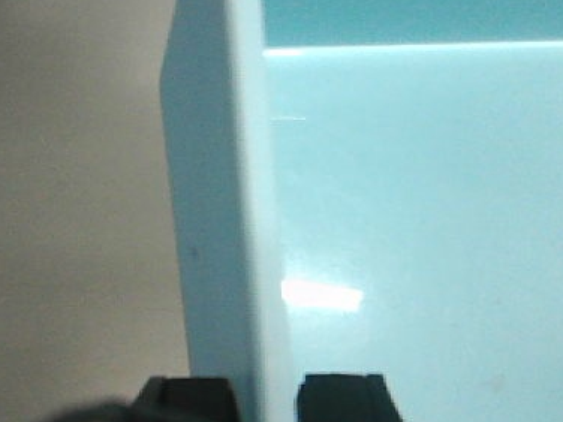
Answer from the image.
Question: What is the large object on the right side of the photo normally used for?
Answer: It is normally used for holding or storing things.

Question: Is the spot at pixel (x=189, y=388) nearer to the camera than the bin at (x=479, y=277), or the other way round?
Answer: the spot at pixel (x=189, y=388)

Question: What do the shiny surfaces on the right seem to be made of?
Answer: Smooth, glossy plastic

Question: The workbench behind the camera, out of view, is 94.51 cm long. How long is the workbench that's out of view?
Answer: The workbench is 94.51 cm long.

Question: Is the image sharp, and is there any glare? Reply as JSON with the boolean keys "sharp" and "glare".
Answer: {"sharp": false, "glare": true}

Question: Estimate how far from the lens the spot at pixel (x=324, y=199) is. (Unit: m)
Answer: 0.215 m

